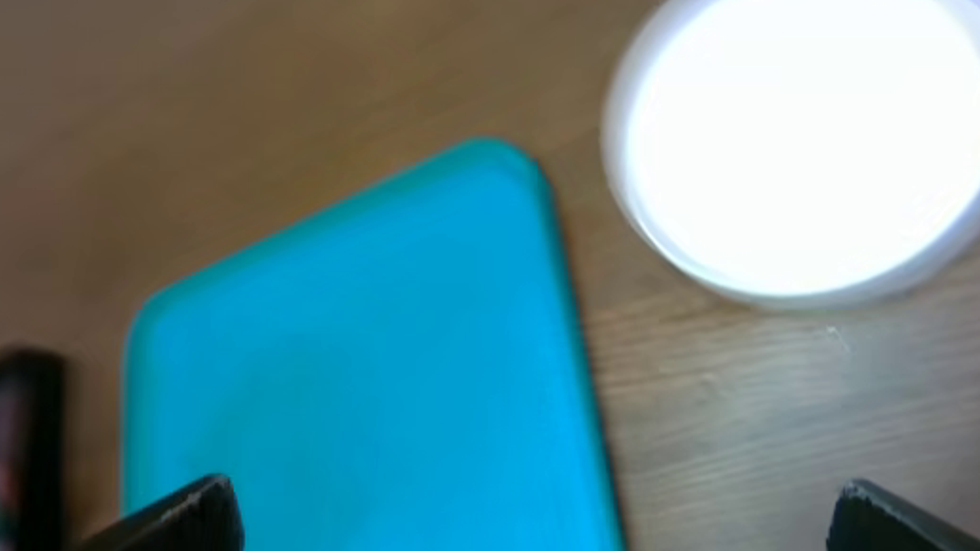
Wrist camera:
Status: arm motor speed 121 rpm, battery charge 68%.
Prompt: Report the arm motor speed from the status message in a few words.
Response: 121 rpm

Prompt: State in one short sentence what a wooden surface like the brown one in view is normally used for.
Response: It is normally used as a surface to put things on.

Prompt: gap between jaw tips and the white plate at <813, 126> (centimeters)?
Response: ~29.1 centimetres

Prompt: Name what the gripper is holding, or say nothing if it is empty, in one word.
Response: Nothing

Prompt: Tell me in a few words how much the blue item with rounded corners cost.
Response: Can't tell from the photo.

